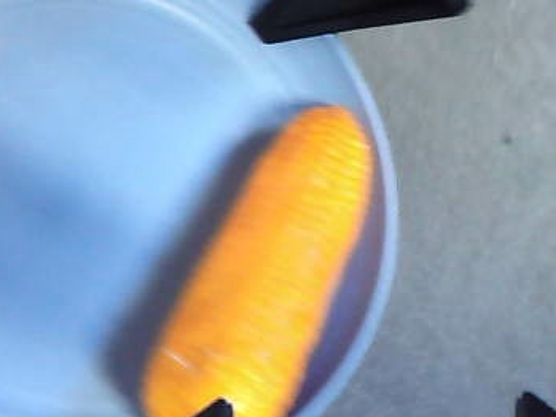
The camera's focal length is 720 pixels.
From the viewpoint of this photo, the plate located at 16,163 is 27.7 cm away.
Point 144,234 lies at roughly 28.6 cm from the camera.
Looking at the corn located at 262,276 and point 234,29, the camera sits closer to the corn located at 262,276.
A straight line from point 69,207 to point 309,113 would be 10.0 cm long.
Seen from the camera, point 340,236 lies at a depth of 28.5 cm.
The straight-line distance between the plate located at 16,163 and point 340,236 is 12.0 cm.
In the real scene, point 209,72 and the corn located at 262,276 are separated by 10.0 cm, point to point.
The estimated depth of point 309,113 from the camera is 30.3 cm.
